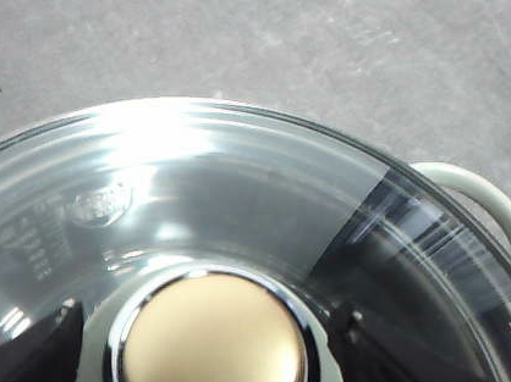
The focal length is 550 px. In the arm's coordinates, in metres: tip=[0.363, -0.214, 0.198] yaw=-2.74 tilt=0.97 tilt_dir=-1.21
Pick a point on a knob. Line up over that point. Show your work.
Knob: at (212, 367)
Where the gripper would land: (208, 318)
Offset right in the image ≈ 0.000 m
Offset up in the image ≈ -0.015 m
Image right, in the arm's axes = (cos(yaw), sin(yaw)) = (cos(-2.74), sin(-2.74)) = (-0.920, -0.391)
Image up, in the arm's axes = (-sin(yaw), cos(yaw)) = (0.391, -0.920)
Move = offset right × image right + offset up × image up = 0.000 × (-0.920, -0.391) + (-0.015) × (0.391, -0.920) = (-0.006, 0.014) m
New position = tip + move = (0.363, -0.214) + (-0.006, 0.014) = (0.357, -0.200) m
Length of the move = √((-0.006)² + 0.014²) = 0.015 m
Lined up before the move (within 0.02 m)? 0.015 < 0.02, so yes
